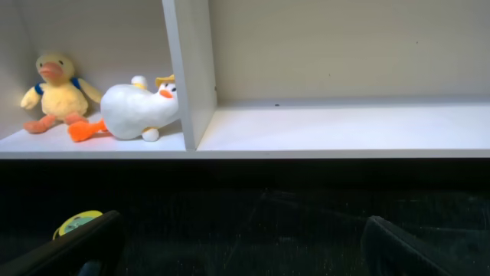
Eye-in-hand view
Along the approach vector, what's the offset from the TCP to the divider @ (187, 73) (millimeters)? 241
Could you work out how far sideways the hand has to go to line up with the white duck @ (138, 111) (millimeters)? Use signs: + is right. -165
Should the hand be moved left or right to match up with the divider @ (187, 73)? left
